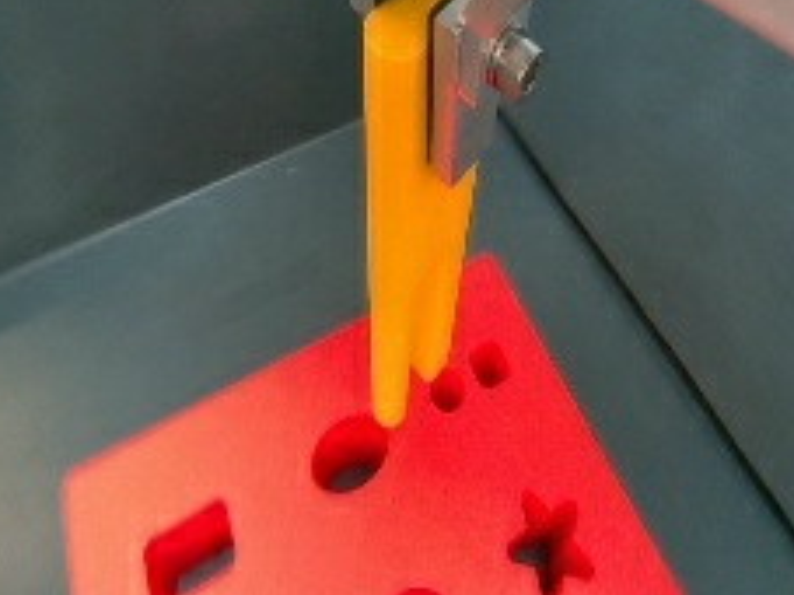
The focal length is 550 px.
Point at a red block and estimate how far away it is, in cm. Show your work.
Location: (222, 540)
Opposite edges: (75, 470), (610, 470)
Size in pixels = 610 − 75 = 535 px
Physical size ≈ 24.6 cm
Distance from the camera = focal length × physical size / size in pixels = 550 × 24.6 / 535 = 25.3 cm
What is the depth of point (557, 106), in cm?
40.8
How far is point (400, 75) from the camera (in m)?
0.128
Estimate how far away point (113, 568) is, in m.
0.225
